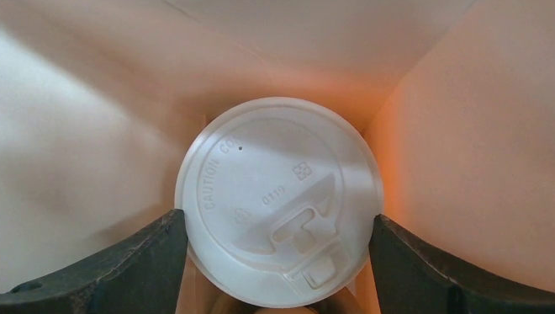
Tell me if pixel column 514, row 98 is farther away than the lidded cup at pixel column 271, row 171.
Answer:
No
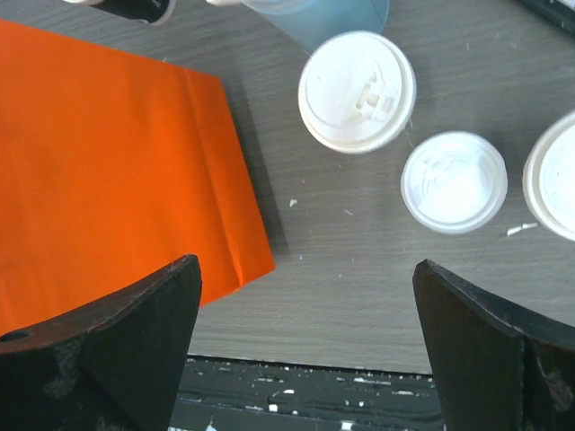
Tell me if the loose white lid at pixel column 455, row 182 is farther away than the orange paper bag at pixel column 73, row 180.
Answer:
Yes
